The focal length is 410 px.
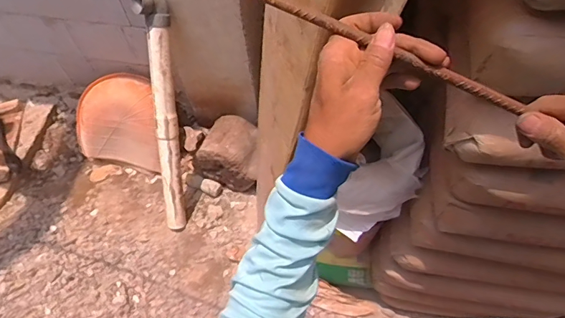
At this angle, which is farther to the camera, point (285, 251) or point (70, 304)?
point (70, 304)

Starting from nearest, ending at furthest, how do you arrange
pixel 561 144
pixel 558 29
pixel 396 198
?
pixel 561 144
pixel 558 29
pixel 396 198

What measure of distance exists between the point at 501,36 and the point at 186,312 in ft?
4.367

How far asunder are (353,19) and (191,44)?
1249 mm

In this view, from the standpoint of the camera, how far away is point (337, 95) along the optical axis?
1.028 feet

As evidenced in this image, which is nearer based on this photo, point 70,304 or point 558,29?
point 558,29

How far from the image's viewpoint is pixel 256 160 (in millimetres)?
1620

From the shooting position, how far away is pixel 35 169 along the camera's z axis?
193.3cm

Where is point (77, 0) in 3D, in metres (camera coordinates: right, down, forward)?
(-0.717, -0.554, 1.441)

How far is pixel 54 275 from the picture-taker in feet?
4.944

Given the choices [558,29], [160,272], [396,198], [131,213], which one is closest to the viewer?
[558,29]

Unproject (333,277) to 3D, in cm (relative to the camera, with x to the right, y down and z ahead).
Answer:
(17.5, 41.0, 142.8)

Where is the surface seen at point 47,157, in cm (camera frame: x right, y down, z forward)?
(-112.4, -0.9, 197.5)

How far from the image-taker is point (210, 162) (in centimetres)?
166.2

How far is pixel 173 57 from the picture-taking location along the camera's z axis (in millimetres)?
1592

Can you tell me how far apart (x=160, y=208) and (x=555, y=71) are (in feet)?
5.061

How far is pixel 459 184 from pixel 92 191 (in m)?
1.607

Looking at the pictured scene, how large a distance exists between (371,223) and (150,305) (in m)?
0.887

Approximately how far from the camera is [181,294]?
151.5cm

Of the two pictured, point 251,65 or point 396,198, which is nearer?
point 396,198

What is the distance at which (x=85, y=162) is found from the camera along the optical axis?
1.950 meters

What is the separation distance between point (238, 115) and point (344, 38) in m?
1.393

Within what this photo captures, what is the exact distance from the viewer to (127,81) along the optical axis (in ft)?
5.497
